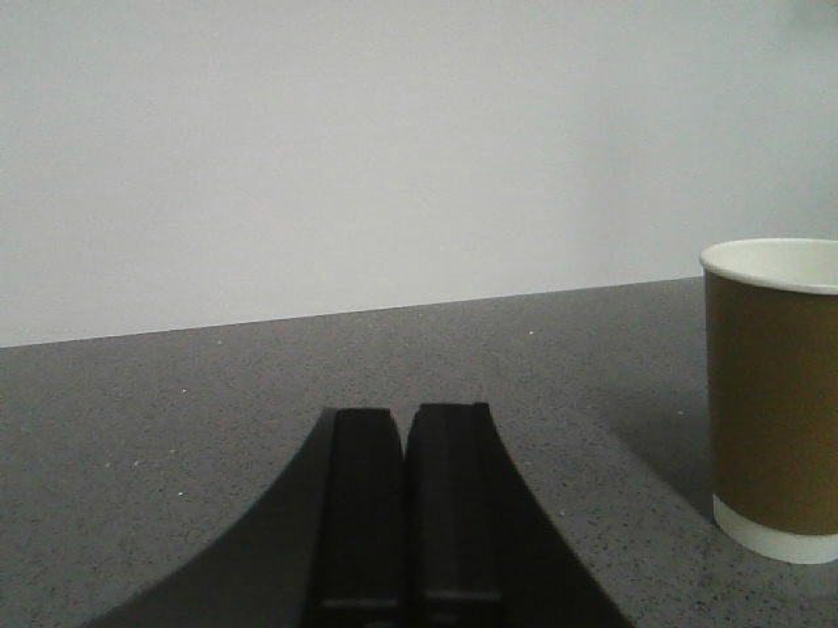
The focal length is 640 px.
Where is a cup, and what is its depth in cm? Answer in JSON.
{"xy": [775, 394], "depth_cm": 27.4}
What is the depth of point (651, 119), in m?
0.696
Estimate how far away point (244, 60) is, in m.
0.618
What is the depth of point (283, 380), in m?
0.528
